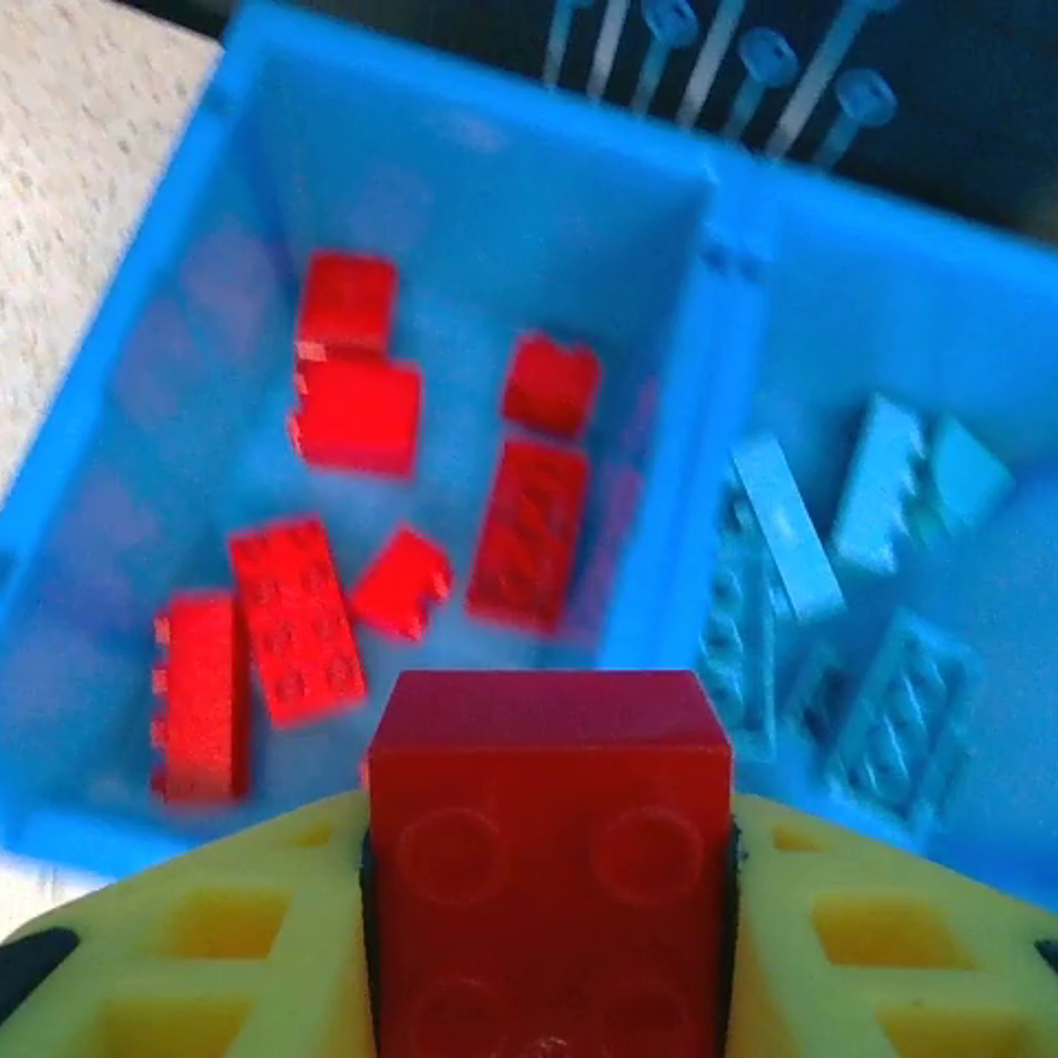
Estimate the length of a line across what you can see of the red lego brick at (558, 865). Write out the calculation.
Physical size ≈ 3.0 cm
Edge pixels: (375, 865), (728, 865)
Size in pixels = 728 − 375 = 353 px
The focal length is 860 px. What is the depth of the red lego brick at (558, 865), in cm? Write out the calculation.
Distance = focal length × physical size / size in pixels = 860 × 3.0 / 353 = 7.3 cm
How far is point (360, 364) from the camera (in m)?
0.297
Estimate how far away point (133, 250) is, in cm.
21.5
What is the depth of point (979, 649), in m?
0.310
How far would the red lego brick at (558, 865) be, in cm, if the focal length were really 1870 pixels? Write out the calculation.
Distance = focal length × physical size / size in pixels = 1870 × 3.0 / 353 = 15.9 cm
